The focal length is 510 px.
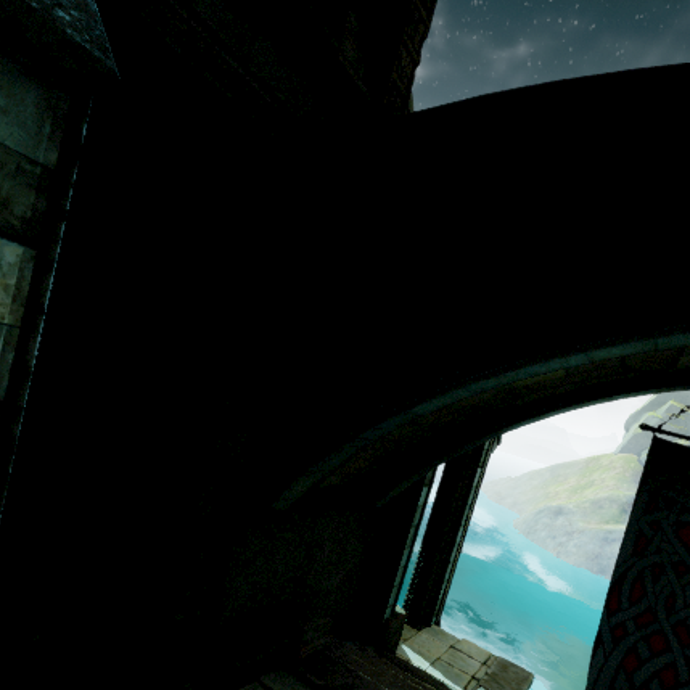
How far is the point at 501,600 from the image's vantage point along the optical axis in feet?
137

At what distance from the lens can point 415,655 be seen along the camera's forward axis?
399 inches

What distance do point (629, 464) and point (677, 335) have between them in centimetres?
7767

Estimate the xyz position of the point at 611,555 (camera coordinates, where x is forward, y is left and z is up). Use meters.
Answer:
(46.56, -25.66, -20.38)

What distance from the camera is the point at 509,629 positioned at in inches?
1531

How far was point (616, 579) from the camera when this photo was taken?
23.8 feet

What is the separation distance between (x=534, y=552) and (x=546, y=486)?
1042 inches

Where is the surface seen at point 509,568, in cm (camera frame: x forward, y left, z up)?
(4800, -1629, -2228)

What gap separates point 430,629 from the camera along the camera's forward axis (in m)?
11.7

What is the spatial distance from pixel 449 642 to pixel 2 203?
12405 millimetres

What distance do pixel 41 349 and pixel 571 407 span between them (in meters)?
6.89

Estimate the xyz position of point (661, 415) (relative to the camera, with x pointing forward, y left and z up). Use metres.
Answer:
(74.02, -46.68, -10.88)

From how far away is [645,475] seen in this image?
7419 millimetres

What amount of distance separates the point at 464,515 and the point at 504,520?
63.2m

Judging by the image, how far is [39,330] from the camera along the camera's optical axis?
2586 mm

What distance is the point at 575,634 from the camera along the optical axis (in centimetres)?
3910

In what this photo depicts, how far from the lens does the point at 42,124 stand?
101 inches

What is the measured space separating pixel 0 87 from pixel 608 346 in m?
4.49
